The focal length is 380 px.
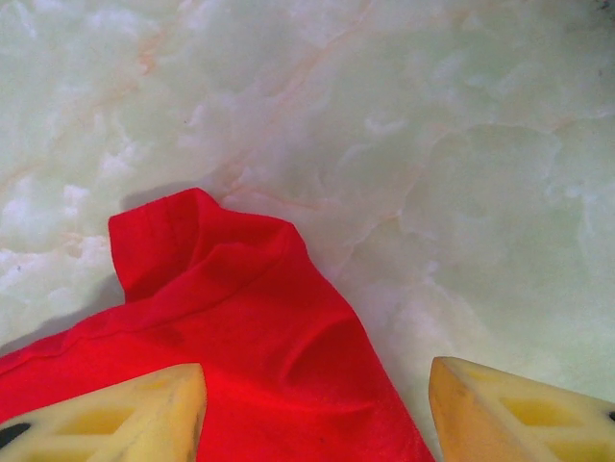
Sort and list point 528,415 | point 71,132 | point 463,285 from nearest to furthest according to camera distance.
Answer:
point 528,415 < point 463,285 < point 71,132

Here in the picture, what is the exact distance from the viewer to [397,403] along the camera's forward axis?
111 millimetres

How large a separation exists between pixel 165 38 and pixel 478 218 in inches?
4.88

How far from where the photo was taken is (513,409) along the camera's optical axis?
70 millimetres

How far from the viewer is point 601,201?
0.351 feet

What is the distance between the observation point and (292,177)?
0.124 meters

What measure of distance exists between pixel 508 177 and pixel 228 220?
8.7 cm

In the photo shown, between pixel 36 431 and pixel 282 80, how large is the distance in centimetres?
11.1

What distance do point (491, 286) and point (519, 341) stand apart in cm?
1.8

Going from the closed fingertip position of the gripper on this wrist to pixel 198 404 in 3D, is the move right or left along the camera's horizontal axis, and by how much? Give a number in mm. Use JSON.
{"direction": "left", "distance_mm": 29}

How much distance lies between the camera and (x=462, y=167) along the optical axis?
0.114m

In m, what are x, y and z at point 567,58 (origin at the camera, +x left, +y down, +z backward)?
(-0.076, -0.051, -0.109)

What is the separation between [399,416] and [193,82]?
129 millimetres

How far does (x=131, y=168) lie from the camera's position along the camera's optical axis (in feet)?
0.446

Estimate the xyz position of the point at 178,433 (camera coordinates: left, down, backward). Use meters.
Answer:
(0.028, 0.042, -0.077)

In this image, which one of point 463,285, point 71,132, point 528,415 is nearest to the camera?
point 528,415

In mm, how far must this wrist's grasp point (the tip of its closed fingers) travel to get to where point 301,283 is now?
30

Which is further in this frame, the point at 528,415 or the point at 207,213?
the point at 207,213

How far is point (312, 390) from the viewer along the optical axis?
112 mm

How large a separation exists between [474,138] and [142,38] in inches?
4.77

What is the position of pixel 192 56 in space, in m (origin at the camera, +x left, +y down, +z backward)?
(0.042, -0.062, -0.132)

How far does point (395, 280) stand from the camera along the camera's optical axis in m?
0.118

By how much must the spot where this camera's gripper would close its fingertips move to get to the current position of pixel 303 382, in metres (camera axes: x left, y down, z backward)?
(0.004, 0.009, -0.019)

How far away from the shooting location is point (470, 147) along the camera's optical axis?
0.114 m

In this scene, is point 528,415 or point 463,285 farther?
point 463,285

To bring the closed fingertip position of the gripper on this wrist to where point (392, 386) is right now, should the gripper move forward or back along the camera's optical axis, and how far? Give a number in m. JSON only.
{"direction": "forward", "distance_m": 0.021}

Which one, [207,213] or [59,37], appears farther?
[59,37]
